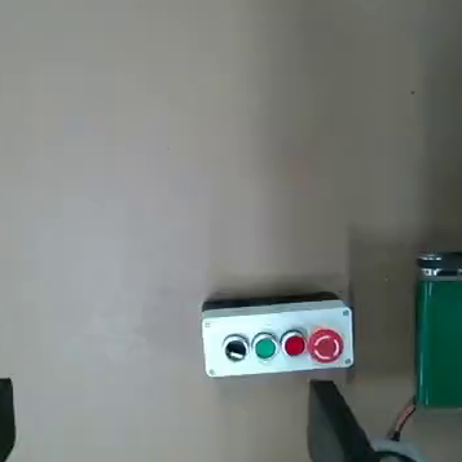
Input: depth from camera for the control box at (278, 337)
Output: approx. 57.1 centimeters
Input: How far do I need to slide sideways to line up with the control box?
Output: right: 10.1 centimeters
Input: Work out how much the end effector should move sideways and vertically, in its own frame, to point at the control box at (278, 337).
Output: right: 10.1 centimeters, then down: 12.8 centimeters
